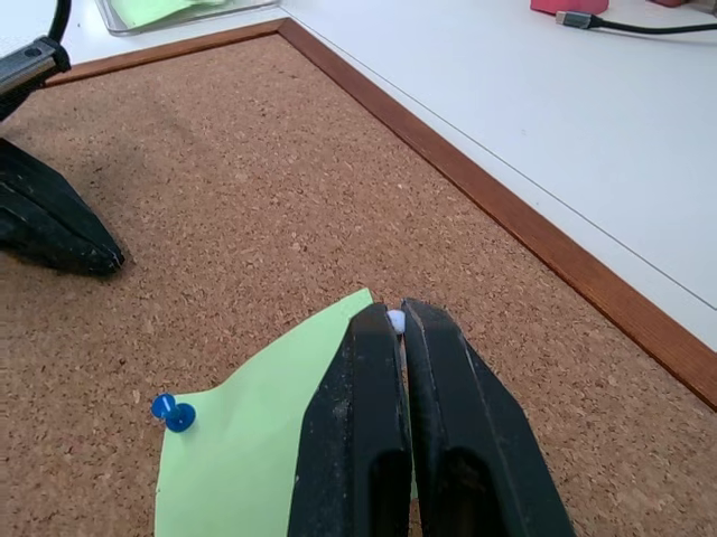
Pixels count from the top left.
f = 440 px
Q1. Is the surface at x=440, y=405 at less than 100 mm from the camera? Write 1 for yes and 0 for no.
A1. 1

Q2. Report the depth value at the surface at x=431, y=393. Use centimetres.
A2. Looks like 6.9 cm.

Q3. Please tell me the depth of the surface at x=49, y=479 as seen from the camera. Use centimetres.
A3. 12.1 cm from the camera.

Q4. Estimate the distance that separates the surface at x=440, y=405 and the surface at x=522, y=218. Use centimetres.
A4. 14.1 cm or so.

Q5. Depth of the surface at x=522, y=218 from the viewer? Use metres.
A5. Estimated at 0.187 m.

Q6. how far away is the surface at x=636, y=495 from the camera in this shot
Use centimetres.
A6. It's 12.0 cm away.

